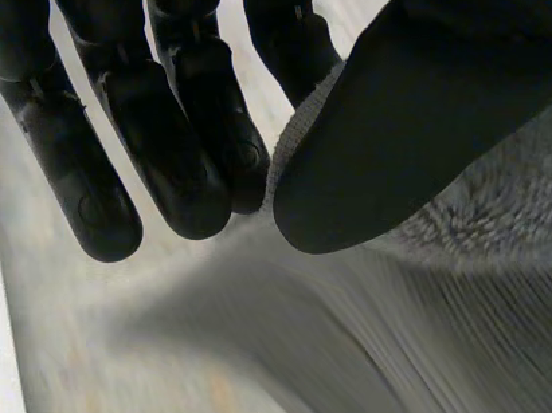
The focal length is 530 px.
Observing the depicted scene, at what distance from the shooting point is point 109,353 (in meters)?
0.615

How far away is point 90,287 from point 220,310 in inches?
7.14

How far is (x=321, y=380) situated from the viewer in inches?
21.19

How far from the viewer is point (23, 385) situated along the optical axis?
2.023 ft

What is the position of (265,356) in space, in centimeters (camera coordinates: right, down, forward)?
(-1.2, 16.4, 56.6)

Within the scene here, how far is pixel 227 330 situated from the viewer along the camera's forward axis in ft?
1.932

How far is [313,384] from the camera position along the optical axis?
0.540m

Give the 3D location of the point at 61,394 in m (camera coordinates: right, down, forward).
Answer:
(-0.256, 0.225, 0.605)

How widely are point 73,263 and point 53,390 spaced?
0.530 feet

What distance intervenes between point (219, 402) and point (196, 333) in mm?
84

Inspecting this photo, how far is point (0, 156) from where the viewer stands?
768 mm

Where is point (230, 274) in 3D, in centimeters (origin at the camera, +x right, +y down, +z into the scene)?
(-5.4, 8.0, 61.4)

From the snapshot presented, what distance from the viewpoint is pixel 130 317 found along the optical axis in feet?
2.060

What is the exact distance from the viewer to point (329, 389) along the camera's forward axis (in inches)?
20.96

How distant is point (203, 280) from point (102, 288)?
5.37 inches

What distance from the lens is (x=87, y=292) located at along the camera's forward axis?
2.144 ft
